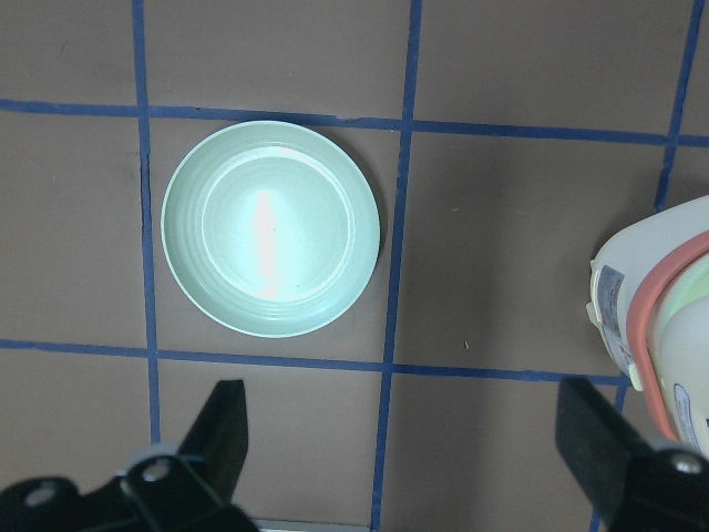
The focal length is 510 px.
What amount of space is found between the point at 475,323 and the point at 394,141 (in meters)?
0.192

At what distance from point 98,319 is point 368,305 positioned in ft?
0.885

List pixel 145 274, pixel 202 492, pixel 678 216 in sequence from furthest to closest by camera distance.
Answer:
1. pixel 145 274
2. pixel 678 216
3. pixel 202 492

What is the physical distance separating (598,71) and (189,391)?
0.495m

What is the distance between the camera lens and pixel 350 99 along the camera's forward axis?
46.8 centimetres

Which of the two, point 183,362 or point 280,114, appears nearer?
point 280,114

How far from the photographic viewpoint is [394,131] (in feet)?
1.549

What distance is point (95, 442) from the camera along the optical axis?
0.533 metres

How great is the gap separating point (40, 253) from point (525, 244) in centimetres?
47.0

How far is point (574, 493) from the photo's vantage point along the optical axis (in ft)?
1.739

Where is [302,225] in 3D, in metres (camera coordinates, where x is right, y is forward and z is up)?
(-0.053, 0.486, 0.037)

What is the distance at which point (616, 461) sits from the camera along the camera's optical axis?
11.0 cm

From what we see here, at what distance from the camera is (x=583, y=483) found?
126 millimetres

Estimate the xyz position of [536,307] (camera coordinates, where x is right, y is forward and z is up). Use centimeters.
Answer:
(17.2, 49.7, -4.1)

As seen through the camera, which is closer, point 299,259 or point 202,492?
point 202,492

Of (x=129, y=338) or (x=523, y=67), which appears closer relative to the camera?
(x=523, y=67)

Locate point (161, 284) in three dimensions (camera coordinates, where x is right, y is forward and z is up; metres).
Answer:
(-0.194, 0.502, -0.019)

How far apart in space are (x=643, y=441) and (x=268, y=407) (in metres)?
0.454

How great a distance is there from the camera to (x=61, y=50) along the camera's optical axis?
0.467 meters

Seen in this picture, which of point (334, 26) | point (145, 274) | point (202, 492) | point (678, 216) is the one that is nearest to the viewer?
point (202, 492)

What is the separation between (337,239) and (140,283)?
0.653 feet

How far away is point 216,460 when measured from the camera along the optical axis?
111 millimetres

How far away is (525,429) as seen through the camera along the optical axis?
519 mm
